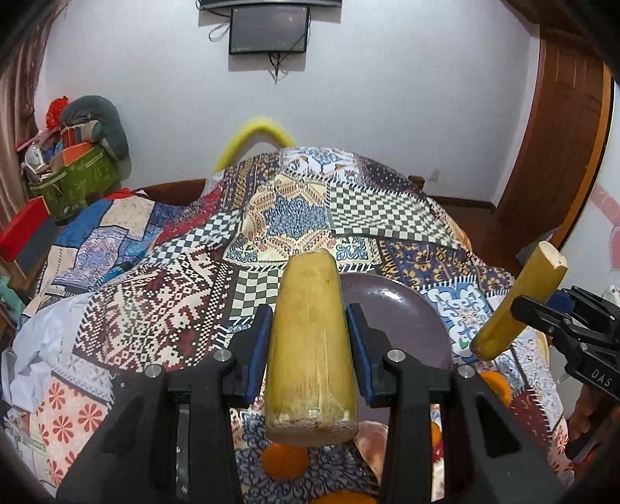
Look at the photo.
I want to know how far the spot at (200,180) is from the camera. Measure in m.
0.753m.
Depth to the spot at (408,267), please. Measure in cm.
33.1cm.
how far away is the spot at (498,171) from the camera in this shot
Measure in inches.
62.4in.
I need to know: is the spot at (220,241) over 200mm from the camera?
Yes.
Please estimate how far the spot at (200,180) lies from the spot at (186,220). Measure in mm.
353mm.
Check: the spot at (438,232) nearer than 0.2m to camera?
No.
